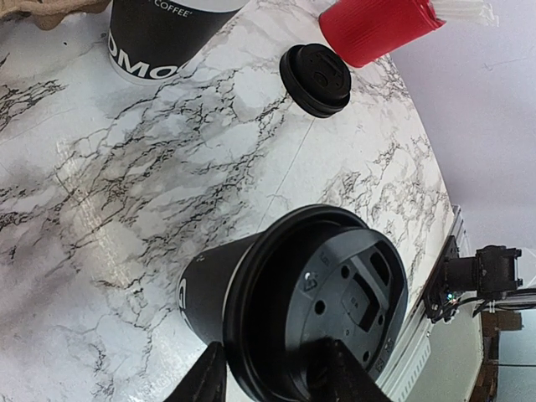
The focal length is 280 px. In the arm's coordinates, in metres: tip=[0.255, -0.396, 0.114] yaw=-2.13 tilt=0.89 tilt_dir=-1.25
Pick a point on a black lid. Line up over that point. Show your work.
Black lid: pixel (315, 75)
Where the gripper would land: (275, 353)
Offset right in the image ~ 0.117 m
Offset up in the image ~ 0.218 m
Image right, in the arm's axes = (cos(yaw), sin(yaw)) = (cos(-2.13), sin(-2.13)) = (-0.531, -0.848)
Image up, in the arm's axes = (-sin(yaw), cos(yaw)) = (0.848, -0.531)
Move = offset right * image right + offset up * image up = 0.117 * (-0.531, -0.848) + 0.218 * (0.848, -0.531) = (0.123, -0.215) m
New position = tip + move = (0.255, -0.396) + (0.123, -0.215) = (0.378, -0.611) m
Distance to move = sqrt(0.123**2 + (-0.215)**2) = 0.248 m
Already lined up (within 0.02 m)? 0.248 >= 0.02, so no
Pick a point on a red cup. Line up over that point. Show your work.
Red cup: pixel (362, 29)
Where the gripper would land: (275, 353)
Offset right in the image ~ 0.189 m
Offset up in the image ~ 0.321 m
Image right, in the arm's axes = (cos(yaw), sin(yaw)) = (cos(-2.13), sin(-2.13)) = (-0.531, -0.848)
Image up, in the arm's axes = (-sin(yaw), cos(yaw)) = (0.848, -0.531)
Move = offset right * image right + offset up * image up = 0.189 * (-0.531, -0.848) + 0.321 * (0.848, -0.531) = (0.172, -0.331) m
New position = tip + move = (0.255, -0.396) + (0.172, -0.331) = (0.427, -0.727) m
Distance to move = sqrt(0.172**2 + (-0.331)**2) = 0.373 m
Already lined up (within 0.02 m)? 0.373 >= 0.02, so no
